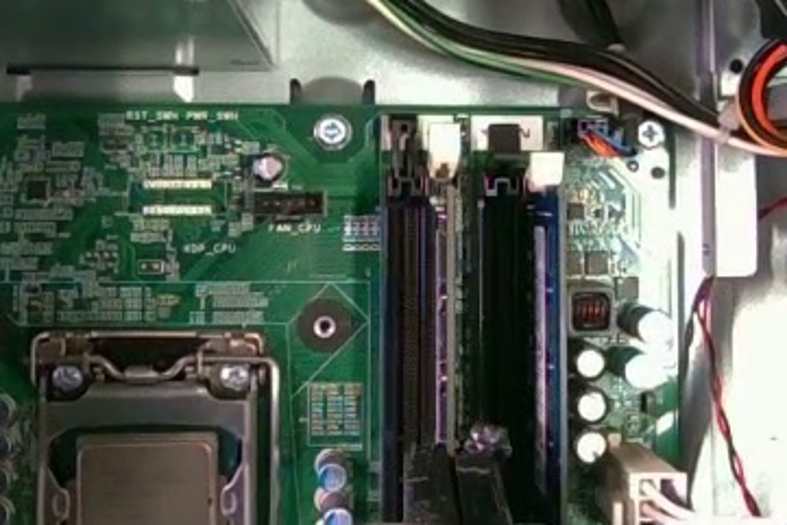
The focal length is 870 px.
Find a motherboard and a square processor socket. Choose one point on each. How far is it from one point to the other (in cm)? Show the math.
Motherboard: at (38, 356), depth ≈ 18.7 cm
Square processor socket: at (144, 486), depth ≈ 18.3 cm
Gap across the image ≈ 3.6 cm
Depth gap = 18.7 − 18.3 = 0.4 cm
Straight-line distance = √(gap across the image² + depth gap²) = √(3.6² + 0.4²) = 3.6 cm
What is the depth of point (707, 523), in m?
0.16
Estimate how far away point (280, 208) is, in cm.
19.2
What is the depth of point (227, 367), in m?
0.19
